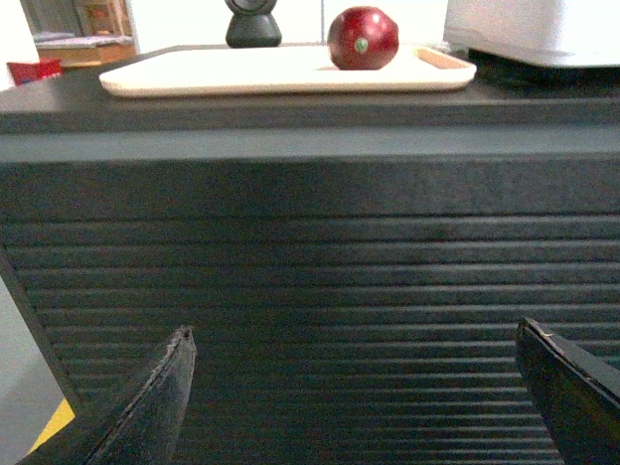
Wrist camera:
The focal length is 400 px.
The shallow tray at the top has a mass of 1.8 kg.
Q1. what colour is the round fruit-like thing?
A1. dark red

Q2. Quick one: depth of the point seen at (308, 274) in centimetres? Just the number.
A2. 33.1

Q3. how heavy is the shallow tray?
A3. 1.8 kg

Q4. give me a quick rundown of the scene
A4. The gripper's two dark fingers come in from the lower corners, facing a large dark ribbed surface. Beyond it is a counter with a pale, shallow tray and a round red fruit-like item on it. A black object stands near the back, with a silvery-grey item at right and something red at far left.

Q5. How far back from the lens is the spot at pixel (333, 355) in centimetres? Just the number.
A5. 37.3

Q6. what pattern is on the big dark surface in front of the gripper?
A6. horizontal ridges or slats

